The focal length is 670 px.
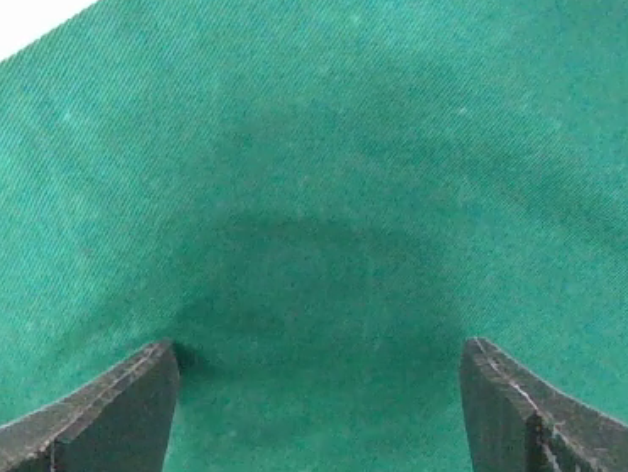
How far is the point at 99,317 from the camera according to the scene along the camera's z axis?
5.88 inches

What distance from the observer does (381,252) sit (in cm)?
15.2

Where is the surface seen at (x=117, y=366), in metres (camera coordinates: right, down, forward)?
(-0.037, 0.025, 0.126)

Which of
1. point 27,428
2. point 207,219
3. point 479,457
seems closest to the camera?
point 27,428

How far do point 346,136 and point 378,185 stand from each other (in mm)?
13

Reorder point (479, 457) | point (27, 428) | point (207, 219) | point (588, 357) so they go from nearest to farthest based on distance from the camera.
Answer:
point (27, 428) < point (479, 457) < point (207, 219) < point (588, 357)

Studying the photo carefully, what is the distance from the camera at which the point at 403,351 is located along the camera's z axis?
159mm

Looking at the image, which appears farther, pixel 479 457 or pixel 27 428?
pixel 479 457

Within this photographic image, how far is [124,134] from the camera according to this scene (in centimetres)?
14.2

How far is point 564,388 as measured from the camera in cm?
16.7

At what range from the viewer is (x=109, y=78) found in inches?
5.52

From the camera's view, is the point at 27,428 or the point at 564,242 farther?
the point at 564,242

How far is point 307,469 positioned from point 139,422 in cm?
5.8

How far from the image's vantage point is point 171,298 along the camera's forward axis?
0.149m

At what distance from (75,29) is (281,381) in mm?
89

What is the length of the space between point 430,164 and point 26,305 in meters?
0.095

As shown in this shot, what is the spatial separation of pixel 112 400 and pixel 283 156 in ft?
0.209

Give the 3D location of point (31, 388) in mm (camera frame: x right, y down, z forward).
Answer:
(-64, 35, 152)

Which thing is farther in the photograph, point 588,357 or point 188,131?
point 588,357

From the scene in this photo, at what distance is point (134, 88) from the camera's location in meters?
0.141

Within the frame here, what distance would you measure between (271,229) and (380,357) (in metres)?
0.041

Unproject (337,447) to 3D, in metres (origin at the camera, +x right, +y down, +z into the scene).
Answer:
(0.006, 0.053, 0.163)

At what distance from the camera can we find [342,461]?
0.539 feet
